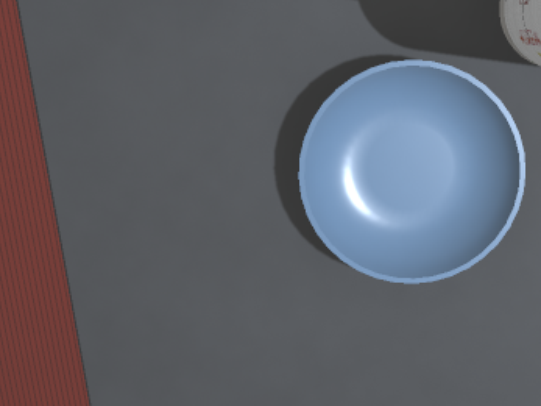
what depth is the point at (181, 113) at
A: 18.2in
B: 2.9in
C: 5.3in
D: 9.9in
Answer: A
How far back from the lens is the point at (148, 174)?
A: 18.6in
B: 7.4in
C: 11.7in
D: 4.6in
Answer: A
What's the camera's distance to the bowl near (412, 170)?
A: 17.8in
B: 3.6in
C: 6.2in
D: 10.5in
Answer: A
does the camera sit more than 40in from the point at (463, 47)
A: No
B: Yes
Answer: A
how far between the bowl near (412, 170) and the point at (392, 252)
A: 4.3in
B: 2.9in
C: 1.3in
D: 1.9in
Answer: D
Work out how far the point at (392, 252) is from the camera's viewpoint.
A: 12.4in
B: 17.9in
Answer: B
